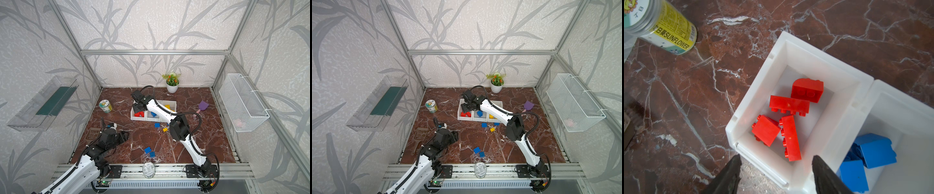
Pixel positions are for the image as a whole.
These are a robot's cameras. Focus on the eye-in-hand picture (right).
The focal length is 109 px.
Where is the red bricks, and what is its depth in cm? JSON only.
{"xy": [788, 103], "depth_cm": 17.5}
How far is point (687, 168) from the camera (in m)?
0.227
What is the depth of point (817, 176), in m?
0.082
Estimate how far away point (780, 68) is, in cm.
18.0
